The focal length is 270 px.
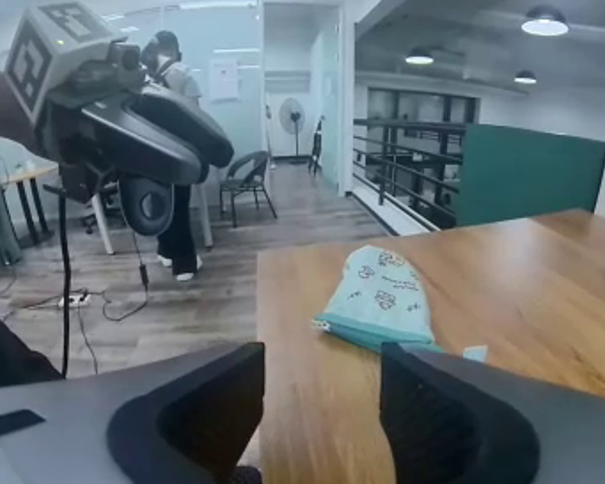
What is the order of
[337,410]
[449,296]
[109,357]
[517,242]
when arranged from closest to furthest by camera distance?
[337,410] → [449,296] → [517,242] → [109,357]

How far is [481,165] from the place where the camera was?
107.0 centimetres

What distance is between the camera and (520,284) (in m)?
0.360

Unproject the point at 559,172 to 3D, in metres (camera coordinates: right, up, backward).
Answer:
(0.900, 0.222, -0.684)

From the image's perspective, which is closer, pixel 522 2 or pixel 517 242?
pixel 517 242

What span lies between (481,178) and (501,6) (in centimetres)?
378.5

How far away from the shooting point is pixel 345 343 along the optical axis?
0.308 m

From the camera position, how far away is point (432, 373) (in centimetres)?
6.8

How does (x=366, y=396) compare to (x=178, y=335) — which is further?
(x=178, y=335)

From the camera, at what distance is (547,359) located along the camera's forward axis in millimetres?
231

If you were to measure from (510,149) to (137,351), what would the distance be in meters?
1.955

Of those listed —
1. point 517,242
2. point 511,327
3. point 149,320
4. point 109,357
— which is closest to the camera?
point 511,327

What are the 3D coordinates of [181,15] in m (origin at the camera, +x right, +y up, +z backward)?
(-1.384, 2.436, -2.233)

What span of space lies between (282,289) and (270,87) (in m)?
4.139

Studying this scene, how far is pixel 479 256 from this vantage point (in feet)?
1.482

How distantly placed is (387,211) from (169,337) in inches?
85.77

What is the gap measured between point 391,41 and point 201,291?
16.118 feet

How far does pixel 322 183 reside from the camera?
3892 millimetres

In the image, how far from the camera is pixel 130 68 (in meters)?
0.177

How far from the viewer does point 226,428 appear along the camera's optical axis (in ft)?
0.260

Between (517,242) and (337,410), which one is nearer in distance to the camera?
(337,410)

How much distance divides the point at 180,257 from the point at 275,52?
10.399 ft

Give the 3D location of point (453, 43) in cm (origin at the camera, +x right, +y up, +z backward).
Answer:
(275.0, 362.6, -370.2)
